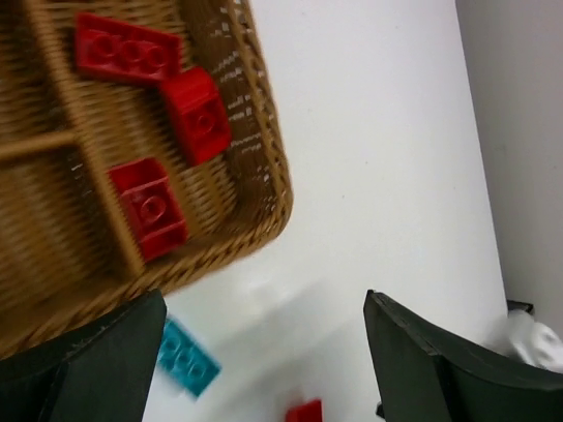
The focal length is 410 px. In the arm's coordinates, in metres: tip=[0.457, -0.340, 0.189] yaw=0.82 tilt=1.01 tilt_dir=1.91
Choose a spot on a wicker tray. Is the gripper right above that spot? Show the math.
Wicker tray: pixel (43, 259)
Where the gripper would land: (152, 276)
Error right in the image ≈ -0.052 m
Error up in the image ≈ 0.010 m
Image right, in the arm's axes = (cos(yaw), sin(yaw)) = (cos(0.82), sin(0.82)) = (0.682, 0.731)
Image up, in the arm's axes = (-sin(yaw), cos(yaw)) = (-0.731, 0.682)
Move = error right * image right + error up * image up = -0.052 * (0.682, 0.731) + 0.010 * (-0.731, 0.682) = (-0.043, -0.031) m
New position = tip + move = (0.457, -0.340) + (-0.043, -0.031) = (0.414, -0.371) m
Distance to move = sqrt((-0.043)^2 + (-0.031)^2) = 0.053 m
Lined up (within 0.02 m)? 0.053 >= 0.02, so no
